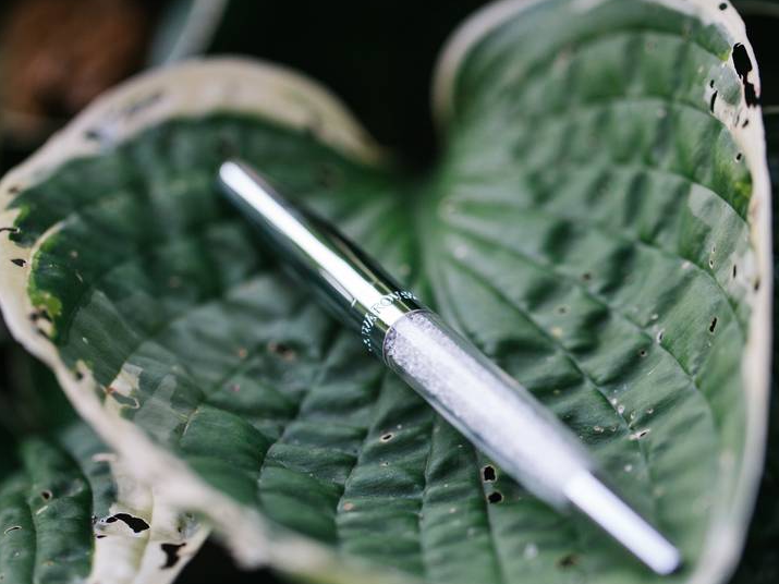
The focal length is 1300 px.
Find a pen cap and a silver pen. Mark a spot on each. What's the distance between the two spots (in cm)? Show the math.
Pen cap: at (319, 256), depth ≈ 30.6 cm
Silver pen: at (445, 366), depth ≈ 27.1 cm
Gap across the image ≈ 3.7 cm
Depth gap = 30.6 − 27.1 = 3.5 cm
Straight-line distance = √(gap across the image² + depth gap²) = √(3.7² + 3.5²) = 5.1 cm
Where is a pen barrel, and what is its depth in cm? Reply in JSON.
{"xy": [485, 405], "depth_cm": 26.1}
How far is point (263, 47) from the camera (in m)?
0.398
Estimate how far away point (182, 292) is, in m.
0.310
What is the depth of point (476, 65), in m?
0.358
